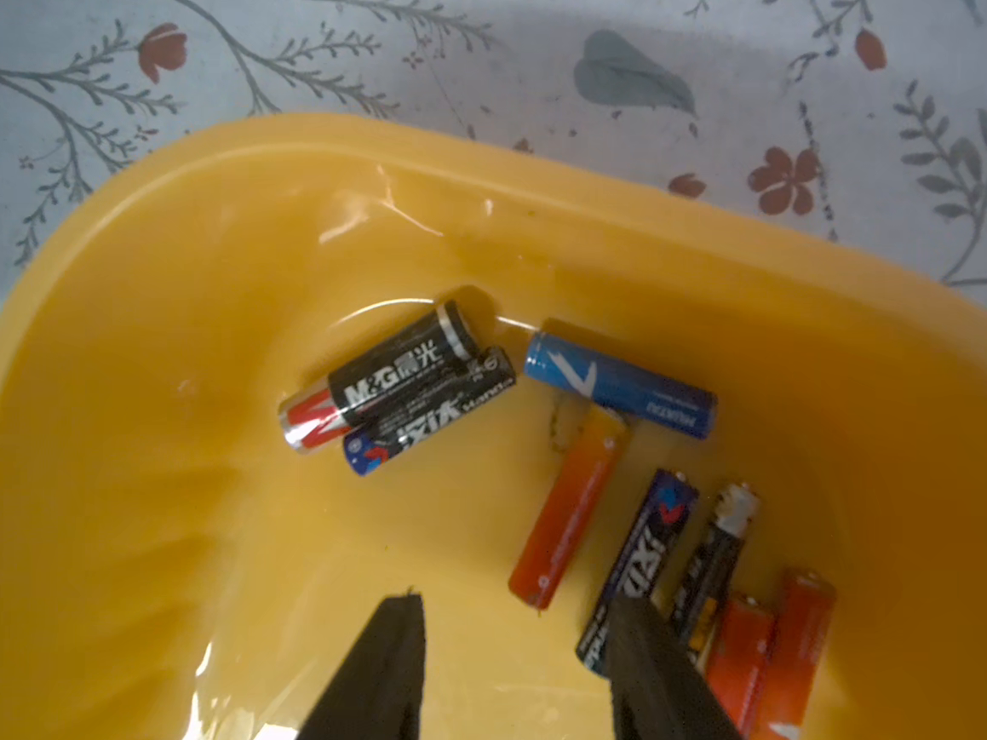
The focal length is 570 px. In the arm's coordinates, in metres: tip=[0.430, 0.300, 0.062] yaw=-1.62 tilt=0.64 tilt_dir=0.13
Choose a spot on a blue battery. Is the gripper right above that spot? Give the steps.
Blue battery: at (569, 366)
Spot straight below the gripper: (537, 576)
Gap right in the picture ≈ 0.007 m
Gap up in the picture ≈ 0.043 m
Picture right, in the arm's axes = (cos(yaw), sin(yaw)) = (cos(-1.62), sin(-1.62)) = (-0.049, -0.999)
Picture up, in the arm's axes = (-sin(yaw), cos(yaw)) = (0.999, -0.049)
Move = gap right · picture right + gap up · picture up = 0.007 · (-0.049, -0.999) + 0.043 · (0.999, -0.049) = (0.043, -0.009) m
New position = tip + move = (0.430, 0.300) + (0.043, -0.009) = (0.473, 0.291) m
Distance to move = √(0.043² + (-0.009)²) = 0.044 m
Lined up (within 0.02 m)? 0.044 ≥ 0.02, so no
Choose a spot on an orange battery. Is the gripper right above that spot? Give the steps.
Orange battery: at (603, 433)
Spot straight below the gripper: (537, 576)
Gap right in the picture ≈ 0.015 m
Gap up in the picture ≈ 0.030 m
Picture right, in the arm's axes = (cos(yaw), sin(yaw)) = (cos(-1.62), sin(-1.62)) = (-0.049, -0.999)
Picture up, in the arm's axes = (-sin(yaw), cos(yaw)) = (0.999, -0.049)
Move = gap right · picture right + gap up · picture up = 0.015 · (-0.049, -0.999) + 0.030 · (0.999, -0.049) = (0.029, -0.016) m
New position = tip + move = (0.430, 0.300) + (0.029, -0.016) = (0.459, 0.284) m
Distance to move = √(0.029² + (-0.016)²) = 0.033 m
Lined up (within 0.02 m)? 0.033 ≥ 0.02, so no
